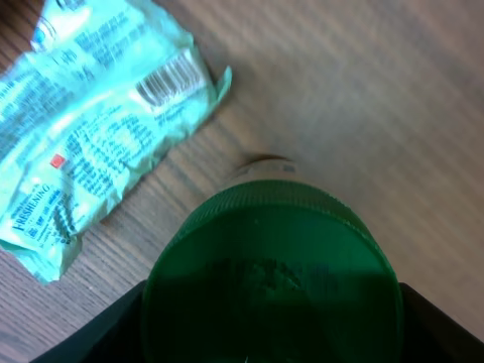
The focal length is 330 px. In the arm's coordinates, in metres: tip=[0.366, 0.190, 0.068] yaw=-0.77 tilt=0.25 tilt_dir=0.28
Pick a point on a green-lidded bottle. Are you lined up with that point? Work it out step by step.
Green-lidded bottle: at (271, 288)
Going straight down, the gripper lands at: (282, 300)
Error right in the image ≈ -0.005 m
Error up in the image ≈ 0.016 m
Image right, in the arm's axes = (cos(yaw), sin(yaw)) = (cos(-0.77), sin(-0.77)) = (0.718, -0.696)
Image up, in the arm's axes = (-sin(yaw), cos(yaw)) = (0.696, 0.718)
Move = error right * image right + error up * image up = -0.005 * (0.718, -0.696) + 0.016 * (0.696, 0.718) = (0.008, 0.015) m
Goal = tip + move = (0.366, 0.190) + (0.008, 0.015) = (0.374, 0.205) m
Distance to move = sqrt(0.008^2 + 0.015^2) = 0.017 m
Lined up (within 0.02 m)? 0.017 < 0.02, so yes
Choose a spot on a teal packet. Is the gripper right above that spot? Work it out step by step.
Teal packet: at (75, 124)
Going straight down, the gripper lands at: (282, 300)
Error right in the image ≈ -0.077 m
Error up in the image ≈ 0.048 m
Image right, in the arm's axes = (cos(yaw), sin(yaw)) = (cos(-0.77), sin(-0.77)) = (0.718, -0.696)
Image up, in the arm's axes = (-sin(yaw), cos(yaw)) = (0.696, 0.718)
Move = error right * image right + error up * image up = -0.077 * (0.718, -0.696) + 0.048 * (0.696, 0.718) = (-0.022, 0.088) m
Goal = tip + move = (0.366, 0.190) + (-0.022, 0.088) = (0.344, 0.278) m
Distance to move = sqrt((-0.022)^2 + 0.088^2) = 0.091 m
Lined up (within 0.02 m)? 0.091 >= 0.02, so no
